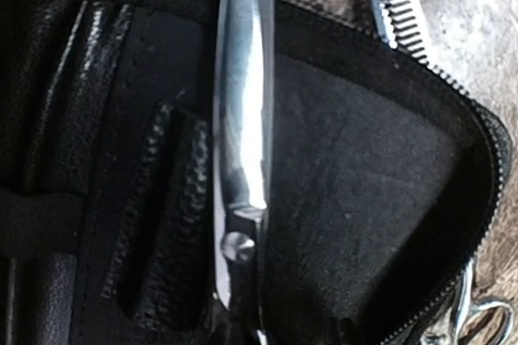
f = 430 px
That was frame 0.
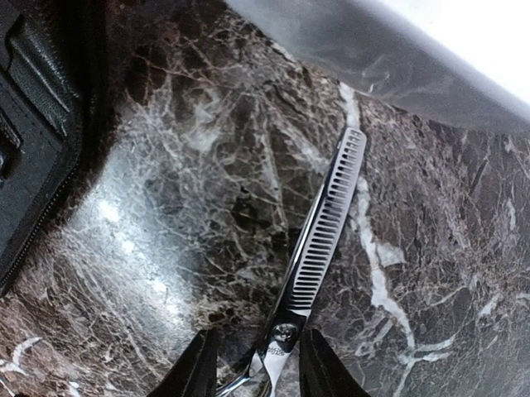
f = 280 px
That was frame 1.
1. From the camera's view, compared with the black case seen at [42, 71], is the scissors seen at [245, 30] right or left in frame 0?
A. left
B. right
B. right
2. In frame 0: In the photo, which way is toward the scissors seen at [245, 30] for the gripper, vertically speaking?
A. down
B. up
B. up
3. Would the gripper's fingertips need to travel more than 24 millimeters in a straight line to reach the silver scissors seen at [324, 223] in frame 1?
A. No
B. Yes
B. Yes
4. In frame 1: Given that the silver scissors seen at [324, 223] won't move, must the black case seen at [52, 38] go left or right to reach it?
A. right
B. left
A. right
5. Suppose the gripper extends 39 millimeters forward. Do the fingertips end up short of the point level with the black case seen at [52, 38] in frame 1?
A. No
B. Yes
A. No
